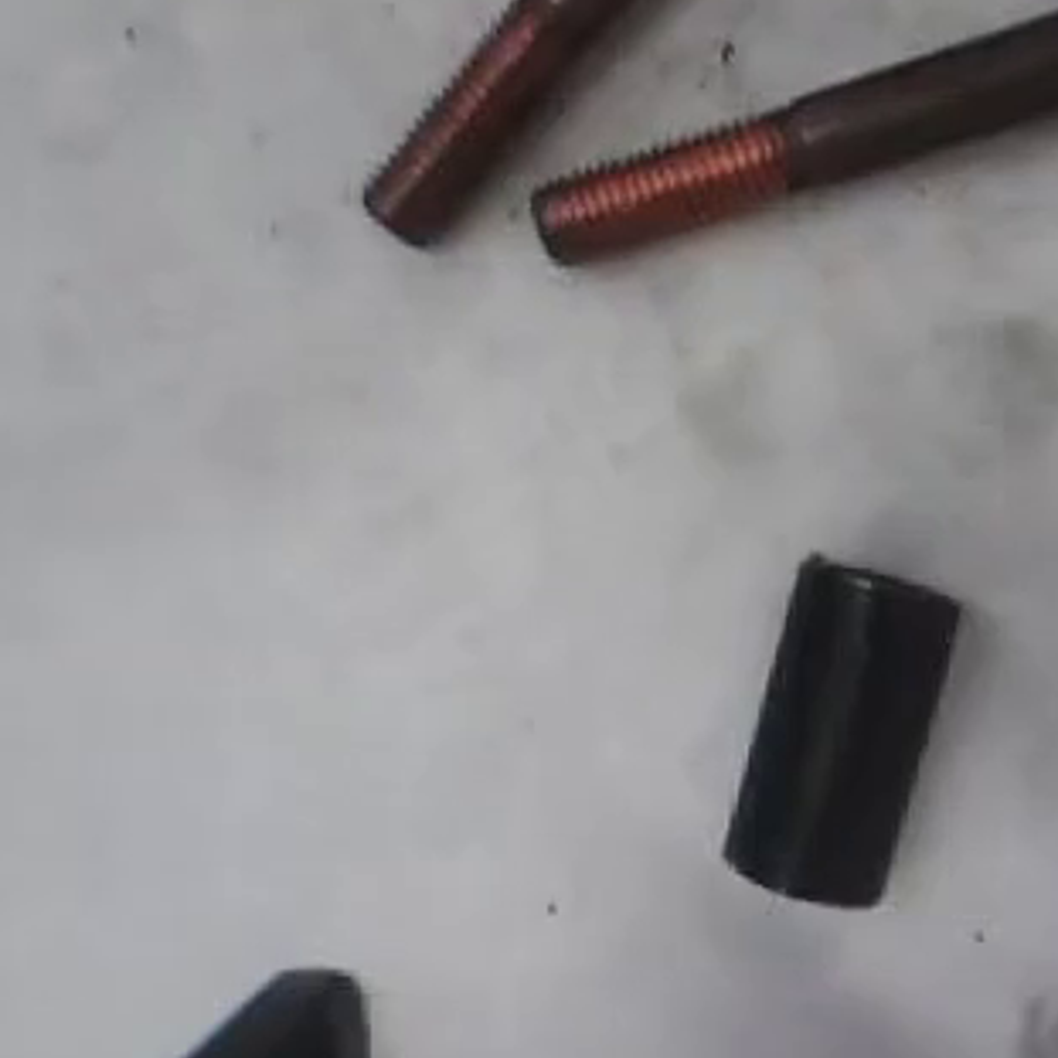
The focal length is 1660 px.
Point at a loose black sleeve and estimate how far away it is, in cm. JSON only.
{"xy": [838, 729], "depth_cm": 17.1}
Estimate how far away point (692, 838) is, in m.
0.188
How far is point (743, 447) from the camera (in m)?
0.184
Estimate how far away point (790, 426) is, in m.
0.184
